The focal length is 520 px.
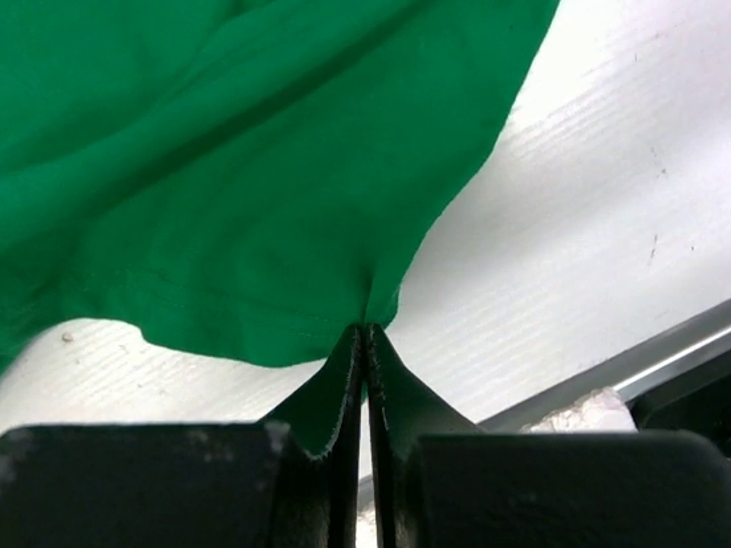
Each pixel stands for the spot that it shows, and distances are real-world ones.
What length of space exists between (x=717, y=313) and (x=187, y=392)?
209 mm

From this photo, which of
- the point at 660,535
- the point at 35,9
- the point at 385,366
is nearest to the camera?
the point at 660,535

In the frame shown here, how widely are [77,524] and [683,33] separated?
20.3cm

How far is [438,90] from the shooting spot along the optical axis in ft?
0.539

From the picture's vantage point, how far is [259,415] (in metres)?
0.206

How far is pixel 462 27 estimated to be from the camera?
0.519 feet

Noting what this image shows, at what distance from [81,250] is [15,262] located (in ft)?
0.063

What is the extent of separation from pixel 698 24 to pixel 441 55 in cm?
8.5

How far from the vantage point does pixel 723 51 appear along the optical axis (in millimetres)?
168

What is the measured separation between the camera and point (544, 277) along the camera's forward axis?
0.632ft

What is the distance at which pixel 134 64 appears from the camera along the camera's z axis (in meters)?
0.155

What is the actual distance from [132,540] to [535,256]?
0.177 metres

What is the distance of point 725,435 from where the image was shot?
215 mm

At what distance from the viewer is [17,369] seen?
0.630 ft

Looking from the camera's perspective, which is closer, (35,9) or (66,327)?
(35,9)

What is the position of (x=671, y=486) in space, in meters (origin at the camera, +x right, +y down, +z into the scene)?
(0.019, 0.013, 0.032)

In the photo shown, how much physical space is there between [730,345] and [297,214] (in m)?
0.181

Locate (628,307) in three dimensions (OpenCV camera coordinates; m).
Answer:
(0.101, 0.013, 0.200)

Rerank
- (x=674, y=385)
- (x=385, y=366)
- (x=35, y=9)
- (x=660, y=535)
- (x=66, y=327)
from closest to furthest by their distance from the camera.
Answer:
(x=660, y=535)
(x=385, y=366)
(x=35, y=9)
(x=66, y=327)
(x=674, y=385)

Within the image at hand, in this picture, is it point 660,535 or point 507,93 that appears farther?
point 507,93

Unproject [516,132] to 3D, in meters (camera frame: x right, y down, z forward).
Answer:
(0.051, -0.047, 0.173)

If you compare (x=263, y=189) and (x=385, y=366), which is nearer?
(x=385, y=366)

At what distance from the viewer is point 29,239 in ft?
0.532
